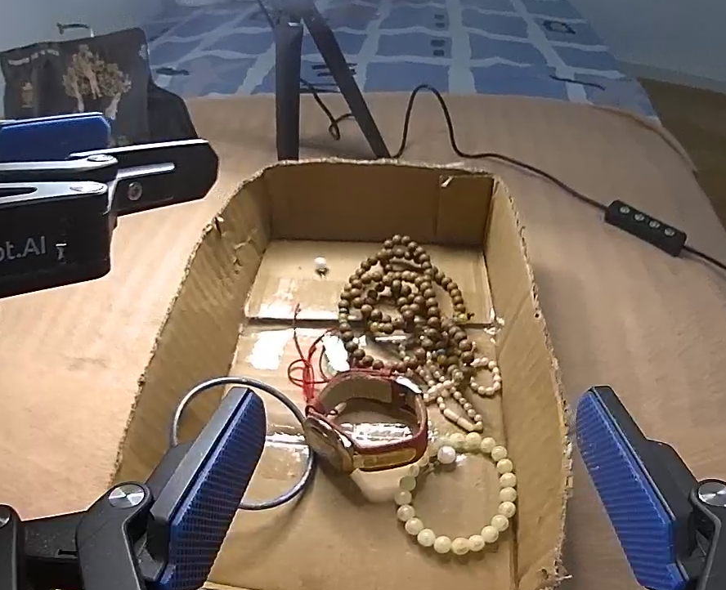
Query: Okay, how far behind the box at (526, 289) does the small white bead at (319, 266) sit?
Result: Along the optical axis, the small white bead at (319, 266) is offset behind the box at (526, 289) by 9.1 cm.
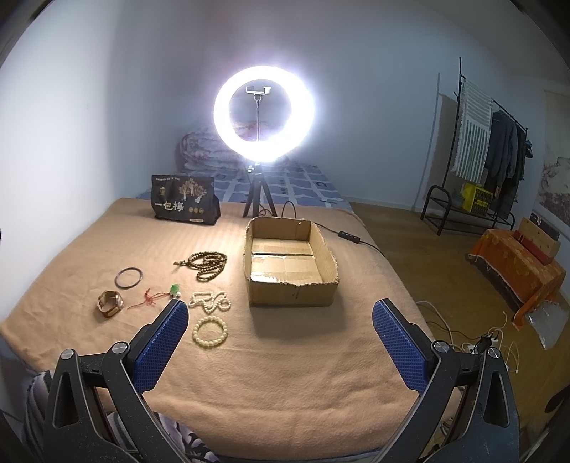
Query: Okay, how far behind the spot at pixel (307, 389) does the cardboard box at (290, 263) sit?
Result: Along the optical axis, the cardboard box at (290, 263) is offset behind the spot at pixel (307, 389) by 26.0 cm.
